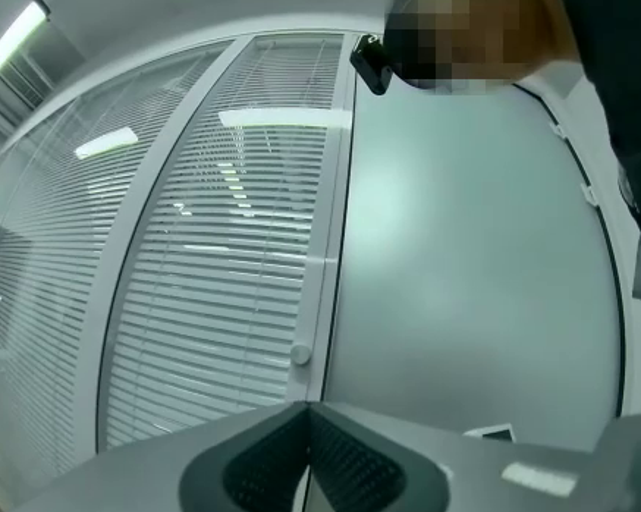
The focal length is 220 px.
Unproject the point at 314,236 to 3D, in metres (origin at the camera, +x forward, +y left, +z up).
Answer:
(0.384, 0.010, 0.033)

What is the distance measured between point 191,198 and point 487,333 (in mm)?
625

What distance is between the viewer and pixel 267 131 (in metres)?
0.481

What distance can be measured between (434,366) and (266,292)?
0.306m

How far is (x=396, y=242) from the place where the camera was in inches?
15.37

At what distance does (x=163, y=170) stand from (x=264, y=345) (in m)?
0.465

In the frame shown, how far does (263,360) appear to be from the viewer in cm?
30.9

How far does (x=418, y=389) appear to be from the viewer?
0.299 meters

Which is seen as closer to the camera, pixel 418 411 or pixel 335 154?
pixel 418 411

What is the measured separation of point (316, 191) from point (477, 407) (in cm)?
48.8

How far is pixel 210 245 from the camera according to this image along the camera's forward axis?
1.243 ft

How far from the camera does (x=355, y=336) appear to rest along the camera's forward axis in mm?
331

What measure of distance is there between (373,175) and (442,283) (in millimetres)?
249

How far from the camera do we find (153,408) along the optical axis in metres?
0.268

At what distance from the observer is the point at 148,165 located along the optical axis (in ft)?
1.521

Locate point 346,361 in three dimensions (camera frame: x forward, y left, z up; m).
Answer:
(0.317, -0.043, -0.163)

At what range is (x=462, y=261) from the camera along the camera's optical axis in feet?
1.241

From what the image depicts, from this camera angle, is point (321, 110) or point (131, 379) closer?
point (131, 379)

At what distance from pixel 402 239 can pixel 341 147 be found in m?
0.239

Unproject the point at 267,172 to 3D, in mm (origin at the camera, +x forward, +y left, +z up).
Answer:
(438, 105, 171)
